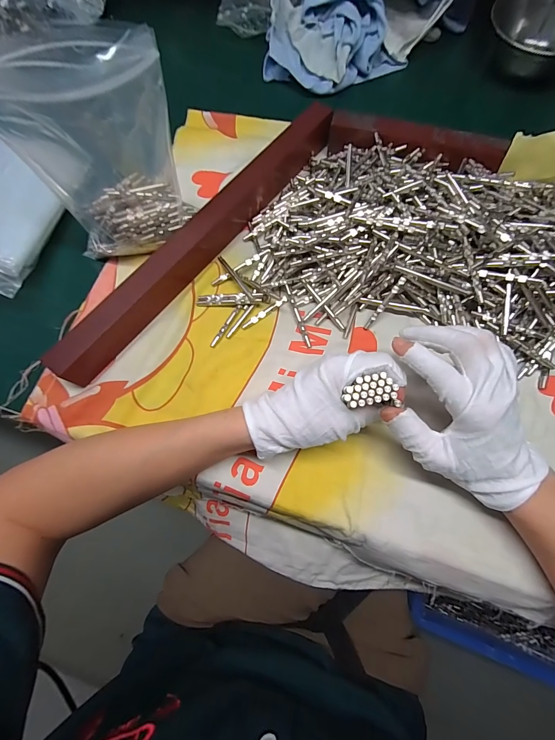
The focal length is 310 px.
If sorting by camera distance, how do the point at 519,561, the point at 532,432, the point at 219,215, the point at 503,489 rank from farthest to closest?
the point at 219,215 > the point at 532,432 > the point at 519,561 > the point at 503,489

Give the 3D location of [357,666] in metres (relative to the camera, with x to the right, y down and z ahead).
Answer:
(0.085, 0.315, 0.331)

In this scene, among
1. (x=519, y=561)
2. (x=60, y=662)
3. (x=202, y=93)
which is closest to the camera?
(x=519, y=561)

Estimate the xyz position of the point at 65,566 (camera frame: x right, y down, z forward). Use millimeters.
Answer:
(-284, 263, 417)

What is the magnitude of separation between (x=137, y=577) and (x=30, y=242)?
0.47 m

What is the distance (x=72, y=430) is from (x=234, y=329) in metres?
0.18

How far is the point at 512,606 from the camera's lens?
0.24 metres

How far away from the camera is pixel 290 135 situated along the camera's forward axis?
339 mm

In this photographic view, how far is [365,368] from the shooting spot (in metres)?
0.23

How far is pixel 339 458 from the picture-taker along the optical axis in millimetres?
268

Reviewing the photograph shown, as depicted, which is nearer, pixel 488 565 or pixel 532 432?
pixel 488 565

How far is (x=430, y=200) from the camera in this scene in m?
0.31

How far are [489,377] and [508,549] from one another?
0.14 metres

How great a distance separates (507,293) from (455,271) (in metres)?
0.05

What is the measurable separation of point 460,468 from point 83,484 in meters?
0.27

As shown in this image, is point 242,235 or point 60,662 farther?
point 60,662

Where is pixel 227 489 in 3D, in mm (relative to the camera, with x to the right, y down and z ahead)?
(-43, 103, 268)

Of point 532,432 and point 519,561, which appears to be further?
point 532,432

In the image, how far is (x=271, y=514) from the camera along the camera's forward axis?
28.4cm

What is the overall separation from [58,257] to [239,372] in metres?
0.26

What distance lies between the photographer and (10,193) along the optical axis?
343 millimetres

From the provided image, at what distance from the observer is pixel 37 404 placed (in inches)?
11.51

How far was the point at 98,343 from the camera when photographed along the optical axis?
0.28m
